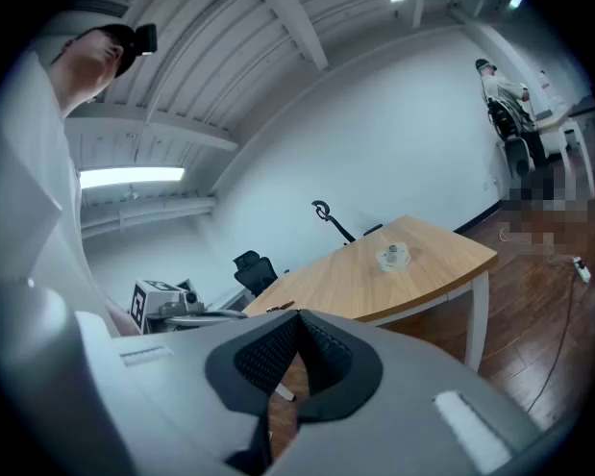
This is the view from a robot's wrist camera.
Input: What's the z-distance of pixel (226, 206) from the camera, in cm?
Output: 248.6 cm.
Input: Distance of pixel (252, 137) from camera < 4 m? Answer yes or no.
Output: Yes.
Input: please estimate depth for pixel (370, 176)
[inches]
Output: 59.3 in.
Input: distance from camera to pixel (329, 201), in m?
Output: 1.771 m.
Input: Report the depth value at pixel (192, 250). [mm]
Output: 2459 mm.
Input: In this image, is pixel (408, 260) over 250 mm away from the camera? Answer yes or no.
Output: Yes.
